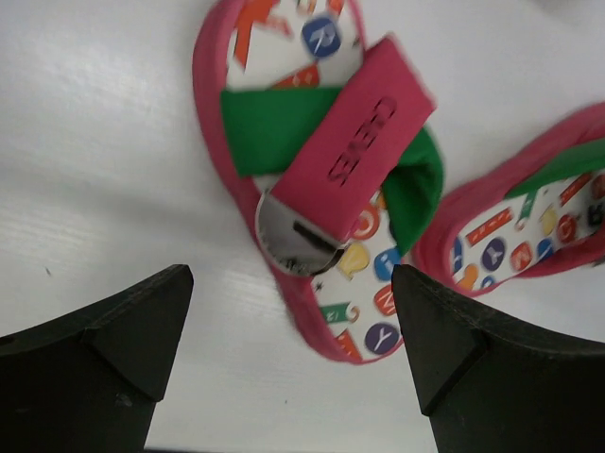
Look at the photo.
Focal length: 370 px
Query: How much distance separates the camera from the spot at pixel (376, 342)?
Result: The spot at pixel (376, 342) sits about 0.254 metres away.
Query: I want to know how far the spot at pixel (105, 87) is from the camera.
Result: About 0.200 metres from the camera.
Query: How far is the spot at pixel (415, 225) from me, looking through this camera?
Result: Estimated at 0.227 metres.
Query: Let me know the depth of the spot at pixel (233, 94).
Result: It's 0.187 metres away.
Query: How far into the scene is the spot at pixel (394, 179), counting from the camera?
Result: Estimated at 0.226 metres.
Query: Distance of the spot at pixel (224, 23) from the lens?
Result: That's 0.187 metres.
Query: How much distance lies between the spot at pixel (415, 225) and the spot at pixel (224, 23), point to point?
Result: ~0.155 metres
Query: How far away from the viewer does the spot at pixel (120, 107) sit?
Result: The depth is 0.205 metres.
